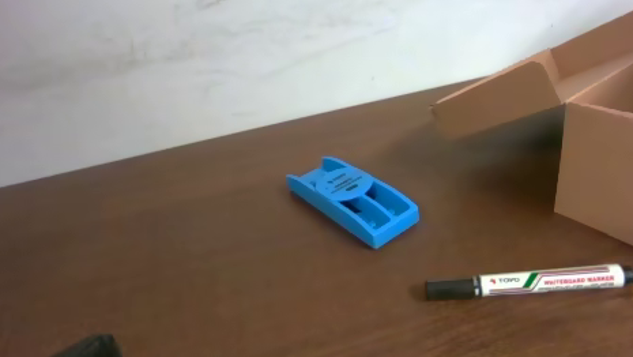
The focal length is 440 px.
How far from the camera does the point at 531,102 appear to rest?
33.9 cm

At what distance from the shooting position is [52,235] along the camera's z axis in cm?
49.5

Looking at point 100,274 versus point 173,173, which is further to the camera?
point 173,173

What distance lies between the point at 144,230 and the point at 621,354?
423 mm

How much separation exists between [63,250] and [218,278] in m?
0.198

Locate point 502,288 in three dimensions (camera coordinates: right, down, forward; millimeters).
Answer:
(130, 76, 297)

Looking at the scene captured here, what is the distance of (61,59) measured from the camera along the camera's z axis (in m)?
0.560

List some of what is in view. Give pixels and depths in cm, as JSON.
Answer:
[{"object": "white label", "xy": [531, 282], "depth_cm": 29.5}]

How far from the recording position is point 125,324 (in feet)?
1.166

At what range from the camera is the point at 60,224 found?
0.512 metres

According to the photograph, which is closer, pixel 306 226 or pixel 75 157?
pixel 306 226

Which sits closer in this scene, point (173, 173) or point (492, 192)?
point (492, 192)

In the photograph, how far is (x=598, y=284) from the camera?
0.940 ft

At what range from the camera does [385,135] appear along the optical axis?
1.766 ft

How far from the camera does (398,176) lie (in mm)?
459

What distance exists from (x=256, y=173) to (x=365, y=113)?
0.587ft

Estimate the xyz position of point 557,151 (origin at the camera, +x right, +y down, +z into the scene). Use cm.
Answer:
(24.6, -2.7, 43.8)
